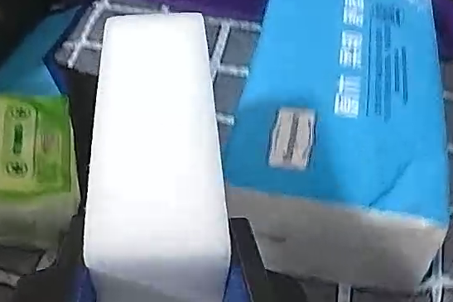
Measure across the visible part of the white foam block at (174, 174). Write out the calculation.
Real size: about 2.9 cm
Edge pixels: (89, 174), (223, 174)
Size in the image = 223 - 89 = 134 px
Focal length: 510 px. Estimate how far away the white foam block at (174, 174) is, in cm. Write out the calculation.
Distance = focal length * real size / size in the image = 510 * 2.9 / 134 = 11.0 cm
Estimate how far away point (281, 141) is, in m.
0.18
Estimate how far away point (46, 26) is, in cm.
34.1
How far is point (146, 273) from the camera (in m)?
0.10
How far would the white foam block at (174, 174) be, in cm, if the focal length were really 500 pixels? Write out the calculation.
Distance = focal length * real size / size in the image = 500 * 2.9 / 134 = 10.8 cm
